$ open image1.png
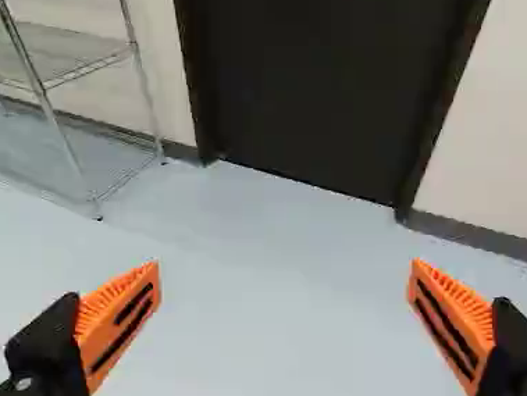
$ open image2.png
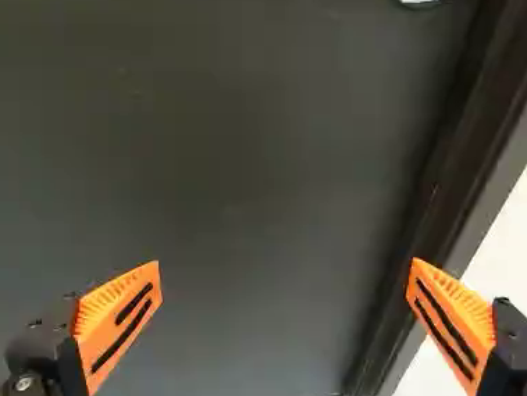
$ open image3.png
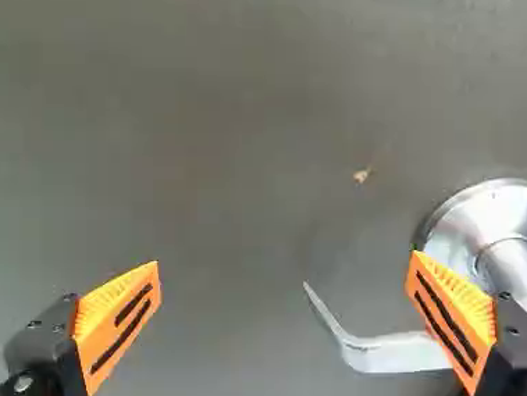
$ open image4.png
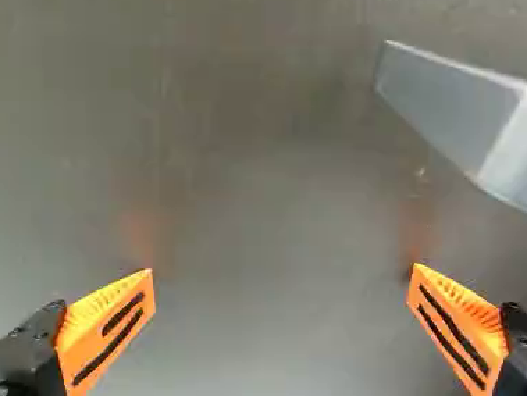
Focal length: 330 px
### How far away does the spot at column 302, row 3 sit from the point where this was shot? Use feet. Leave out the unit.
0.4

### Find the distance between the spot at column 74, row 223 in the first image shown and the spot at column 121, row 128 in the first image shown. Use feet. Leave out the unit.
1.9

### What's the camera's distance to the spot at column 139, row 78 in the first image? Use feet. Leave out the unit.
4.5

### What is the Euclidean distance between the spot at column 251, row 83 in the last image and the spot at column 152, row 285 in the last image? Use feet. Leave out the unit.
0.4

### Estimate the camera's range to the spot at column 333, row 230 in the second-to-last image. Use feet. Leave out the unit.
0.7

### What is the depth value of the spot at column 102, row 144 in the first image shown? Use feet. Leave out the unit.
5.8

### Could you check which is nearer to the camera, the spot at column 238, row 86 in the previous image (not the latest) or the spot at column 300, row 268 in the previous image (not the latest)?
spot at column 238, row 86 in the previous image (not the latest)

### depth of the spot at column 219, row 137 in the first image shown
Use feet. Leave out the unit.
5.2

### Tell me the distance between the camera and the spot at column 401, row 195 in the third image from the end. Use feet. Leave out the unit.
1.5

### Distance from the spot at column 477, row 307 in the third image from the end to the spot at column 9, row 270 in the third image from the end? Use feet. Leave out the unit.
1.8

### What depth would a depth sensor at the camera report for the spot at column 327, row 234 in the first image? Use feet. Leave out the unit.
4.3

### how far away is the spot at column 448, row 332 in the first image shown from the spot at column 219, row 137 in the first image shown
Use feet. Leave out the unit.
5.0

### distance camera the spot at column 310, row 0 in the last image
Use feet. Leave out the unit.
0.4

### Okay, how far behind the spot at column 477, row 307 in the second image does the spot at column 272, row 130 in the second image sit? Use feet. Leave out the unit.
0.8

